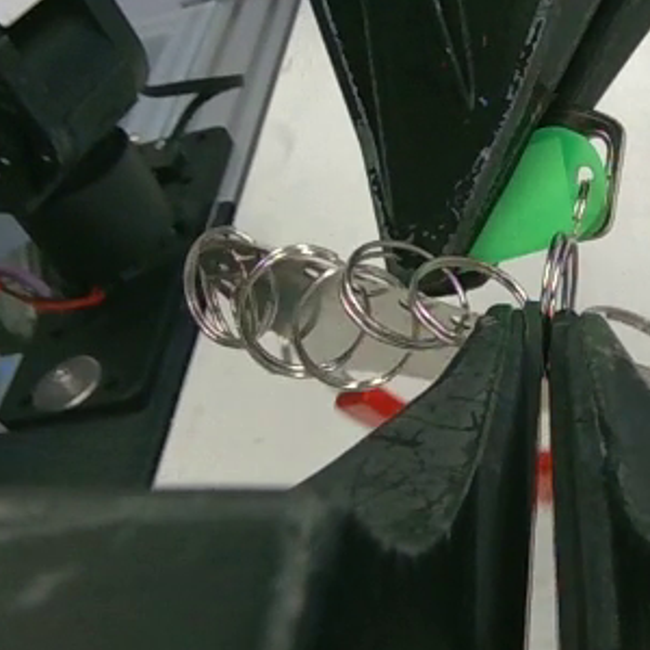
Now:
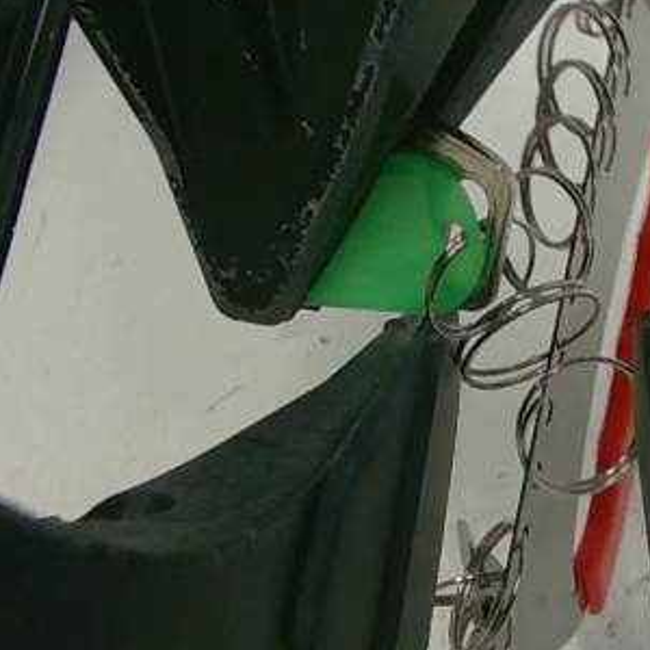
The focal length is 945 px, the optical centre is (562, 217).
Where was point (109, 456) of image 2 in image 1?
hidden
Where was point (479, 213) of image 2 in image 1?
moved
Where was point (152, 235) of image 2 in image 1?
[290, 415]
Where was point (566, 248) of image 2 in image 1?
hidden
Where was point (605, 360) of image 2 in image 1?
out of view
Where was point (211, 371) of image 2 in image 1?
hidden
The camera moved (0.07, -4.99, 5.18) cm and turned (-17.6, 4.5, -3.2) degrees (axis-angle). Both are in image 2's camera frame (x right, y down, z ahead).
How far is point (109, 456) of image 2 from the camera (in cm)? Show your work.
Match in image 1: hidden, so can't triangulate
Estimated depth ~ 28.5 cm
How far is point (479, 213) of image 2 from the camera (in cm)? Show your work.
Match in image 1: it moved, so can't triangulate
Estimated depth ~ 11.9 cm
